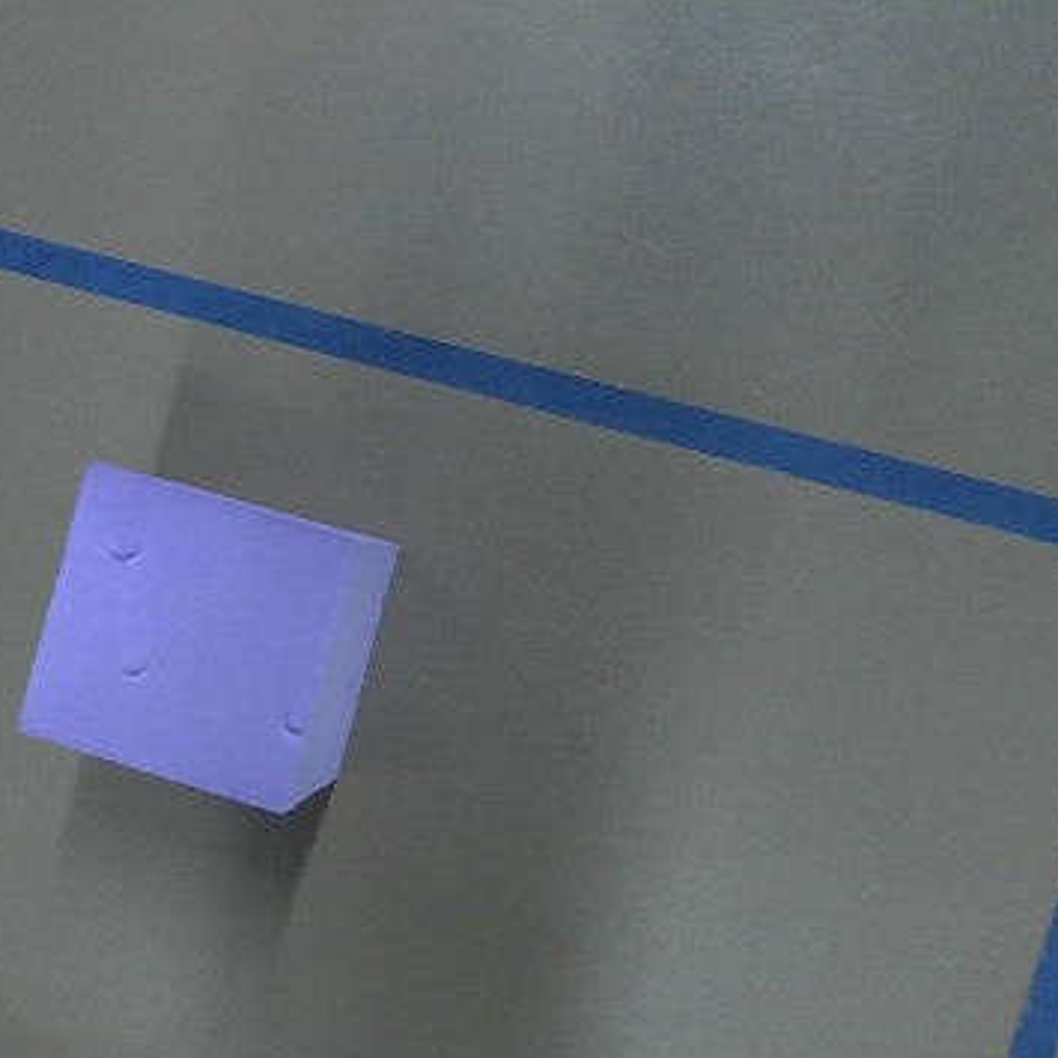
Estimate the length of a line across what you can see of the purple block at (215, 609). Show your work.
Real size ≈ 5.9 cm
Endpoints: (169, 775), (244, 506)
Apparent size = √((244 - 169)² + (775 - 506)²) = 279 px
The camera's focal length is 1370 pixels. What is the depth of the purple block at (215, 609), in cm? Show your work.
Depth = focal length × real size / apparent size = 1370 × 5.9 / 279 = 29.0 cm
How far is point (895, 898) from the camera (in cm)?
32.3
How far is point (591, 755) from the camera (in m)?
0.335
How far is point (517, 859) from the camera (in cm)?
33.8
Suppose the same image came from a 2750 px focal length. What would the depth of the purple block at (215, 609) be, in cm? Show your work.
Depth = focal length × real size / apparent size = 2750 × 5.9 / 279 = 58.2 cm
